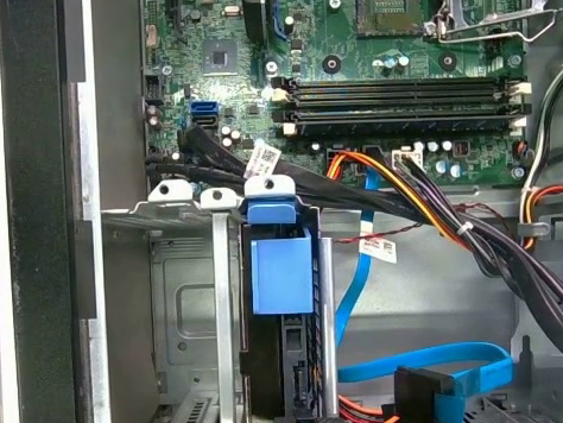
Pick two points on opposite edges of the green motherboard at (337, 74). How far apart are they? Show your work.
Real span ≈ 24.3 cm
Endpoints: (145, 72), (523, 77)
Apparent span = sqrt((523 - 145)^2 + (77 - 72)^2) = 378 px
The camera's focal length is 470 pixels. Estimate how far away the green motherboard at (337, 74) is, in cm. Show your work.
Depth = focal length * real span / apparent span = 470 * 24.3 / 378 = 30.2 cm
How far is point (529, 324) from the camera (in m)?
0.266
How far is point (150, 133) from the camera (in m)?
0.298
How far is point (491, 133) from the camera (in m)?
0.305
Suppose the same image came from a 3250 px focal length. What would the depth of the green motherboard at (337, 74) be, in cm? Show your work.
Depth = focal length * real span / apparent span = 3250 * 24.3 / 378 = 208.9 cm
